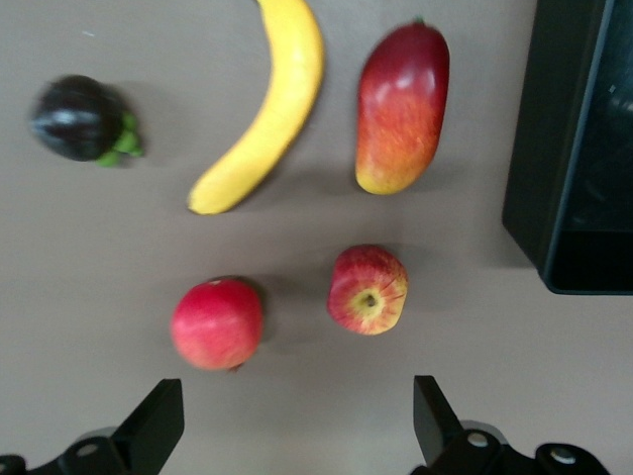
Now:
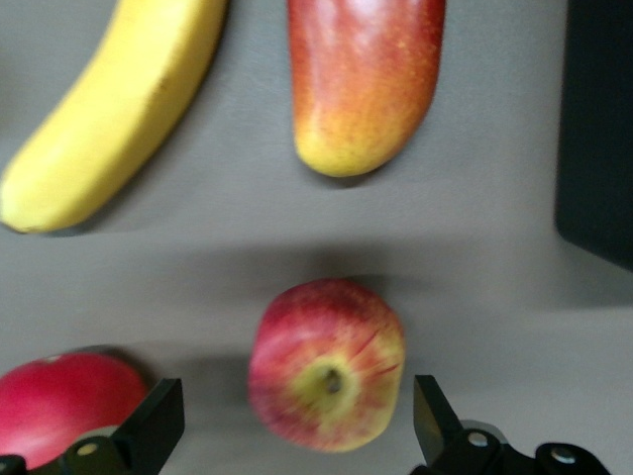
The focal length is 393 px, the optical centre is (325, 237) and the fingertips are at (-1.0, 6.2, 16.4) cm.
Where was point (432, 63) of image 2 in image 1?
[434, 144]
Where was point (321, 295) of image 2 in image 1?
[367, 258]
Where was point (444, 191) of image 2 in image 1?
[438, 197]
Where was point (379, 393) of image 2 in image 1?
[393, 308]
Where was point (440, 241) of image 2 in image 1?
[433, 225]
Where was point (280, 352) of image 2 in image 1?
[346, 286]
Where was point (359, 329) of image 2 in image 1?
[386, 277]
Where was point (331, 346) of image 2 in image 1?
[371, 284]
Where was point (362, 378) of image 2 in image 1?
[386, 300]
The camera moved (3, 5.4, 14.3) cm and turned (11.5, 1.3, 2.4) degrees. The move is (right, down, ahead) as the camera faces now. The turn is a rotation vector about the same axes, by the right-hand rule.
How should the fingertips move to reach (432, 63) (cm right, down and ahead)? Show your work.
Match in image 1: (434, 144)
Lens distortion: small
Corrected for the turn = (434, 144) rotated by (-11.5, -1.3, -2.4) degrees = (419, 221)
Parallax in y = 221 - 63 = 158 px
Pixels from centre = 221 - 237 = -16 px
Depth = (focal length × move down - pixels from centre × move ahead) / parallax = (393 × 5.4 - (-16) × 14.3) / 158 = (2122.2 - (-228.8)) / 158 = 2351 / 158 = 14.9 cm
Right of the camera = (x - centre x) × depth / focal length = (432 - 325) × 14.9 / 393 = 4.1 cm
Down from the camera = (y - centre y) × depth / focal length = (63 - 237) × 14.9 / 393 = -6.6 cm
Offset = (right, down, depth) - fingertips = (4.1, -6.6, 14.9) - (-1.0, 6.2, 16.4) = (5.1, -12.8, -1.5) cm
If I closed now, would that point be between the fingertips? no
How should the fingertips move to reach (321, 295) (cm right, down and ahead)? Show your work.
Match in image 1: (367, 258)
Lens distortion: small
Corrected for the turn = (367, 258) rotated by (-11.5, -1.3, -2.4) degrees = (362, 337)
Parallax in y = 337 - 295 = 42 px
Pixels from centre = 337 - 237 = 100 px
Depth = (focal length × move down - pixels from centre × move ahead) / parallax = (393 × 5.4 - 100 × 14.3) / 42 = (2122.2 - 1430) / 42 = 692.2 / 42 = 16.5 cm
Right of the camera = (x - centre x) × depth / focal length = (321 - 325) × 16.5 / 393 = -0.2 cm
Down from the camera = (y - centre y) × depth / focal length = (295 - 237) × 16.5 / 393 = 2.4 cm
Offset = (right, down, depth) - fingertips = (-0.2, 2.4, 16.5) - (-1.0, 6.2, 16.4) = (0.8, -3.8, 0.1) cm
If I closed now, would that point be between the fingertips? no
